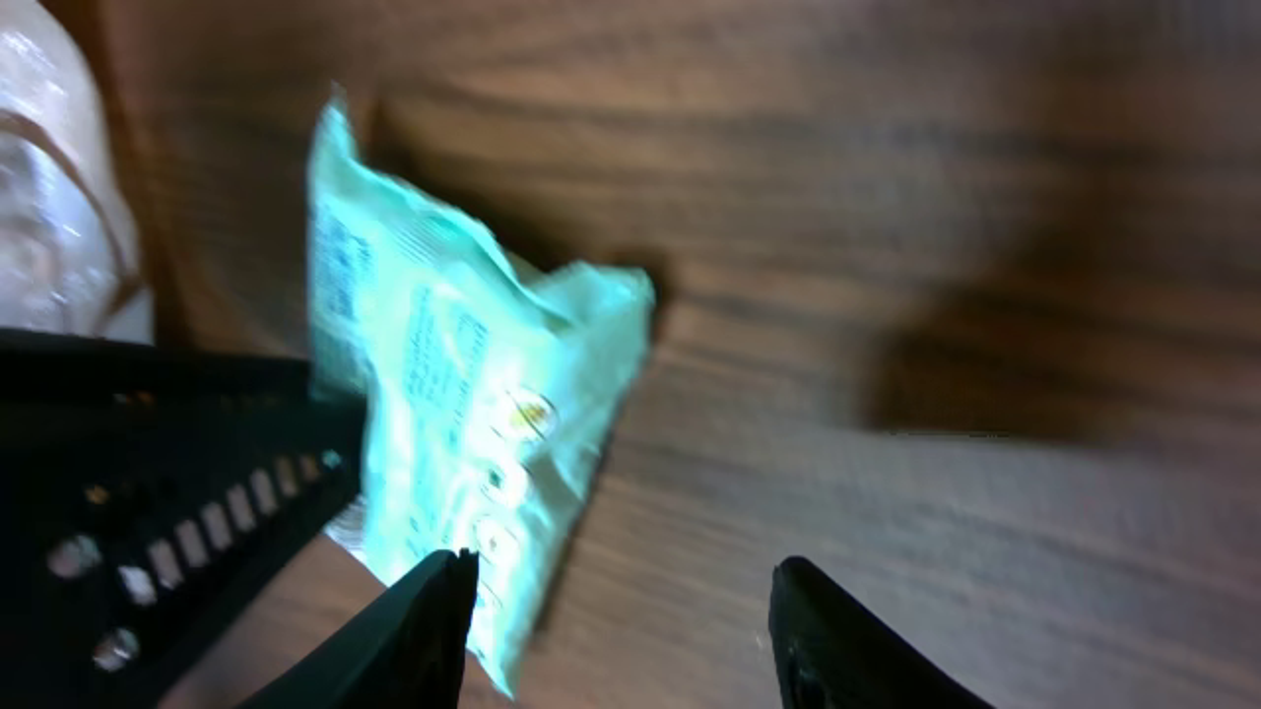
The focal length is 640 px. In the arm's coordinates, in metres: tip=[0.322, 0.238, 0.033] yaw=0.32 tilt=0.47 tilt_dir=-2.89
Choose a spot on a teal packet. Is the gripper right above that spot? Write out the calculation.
Teal packet: at (487, 347)
Going straight down, the gripper lands at: (716, 458)
Error right in the picture ~ -0.038 m
Error up in the picture ~ 0.025 m
Picture right, in the arm's axes = (cos(yaw), sin(yaw)) = (cos(0.32), sin(0.32)) = (0.949, 0.315)
Picture up, in the arm's axes = (-sin(yaw), cos(yaw)) = (-0.315, 0.949)
Move = error right * picture right + error up * picture up = -0.038 * (0.949, 0.315) + 0.025 * (-0.315, 0.949) = (-0.044, 0.012) m
Target = tip + move = (0.322, 0.238) + (-0.044, 0.012) = (0.278, 0.250) m
Length of the move = sqrt((-0.044)**2 + 0.012**2) = 0.046 m
Lined up (within 0.02 m)? 0.046 >= 0.02, so no
